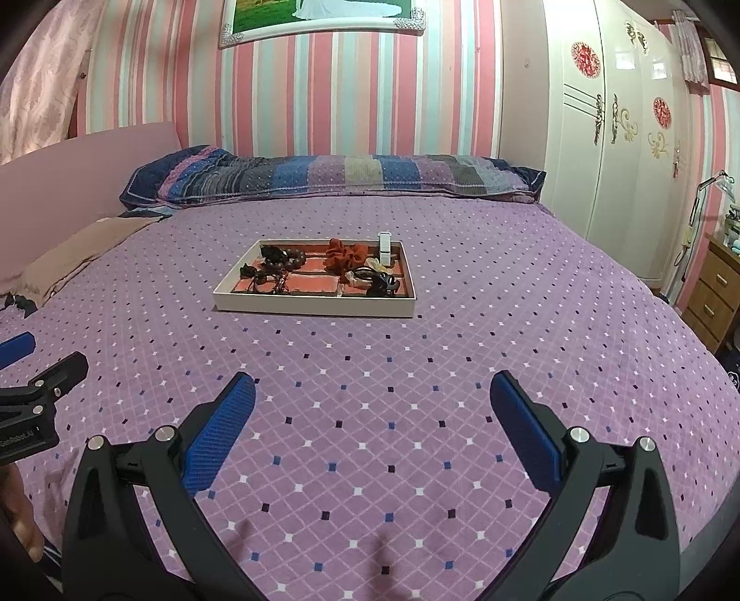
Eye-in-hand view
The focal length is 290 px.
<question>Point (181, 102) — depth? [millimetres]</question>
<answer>I'd estimate 1391mm.</answer>
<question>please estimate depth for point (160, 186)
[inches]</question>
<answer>Depth: 45.9in.</answer>
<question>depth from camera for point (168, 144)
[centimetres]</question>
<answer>Its depth is about 141.0cm.</answer>
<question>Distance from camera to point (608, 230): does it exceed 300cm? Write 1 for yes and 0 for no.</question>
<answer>0</answer>
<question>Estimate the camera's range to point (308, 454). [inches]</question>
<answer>About 9.4in from the camera.</answer>
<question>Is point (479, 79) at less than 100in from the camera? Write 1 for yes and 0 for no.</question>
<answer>1</answer>
